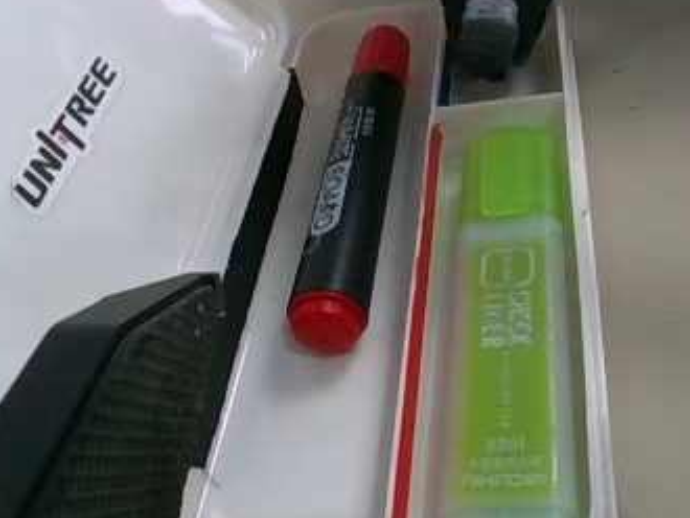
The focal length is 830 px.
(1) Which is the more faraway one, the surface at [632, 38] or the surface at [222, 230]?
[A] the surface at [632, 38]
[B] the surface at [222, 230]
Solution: A
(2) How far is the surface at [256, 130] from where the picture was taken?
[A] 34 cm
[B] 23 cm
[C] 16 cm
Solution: B
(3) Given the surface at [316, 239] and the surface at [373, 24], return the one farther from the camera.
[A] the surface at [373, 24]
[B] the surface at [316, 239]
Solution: A
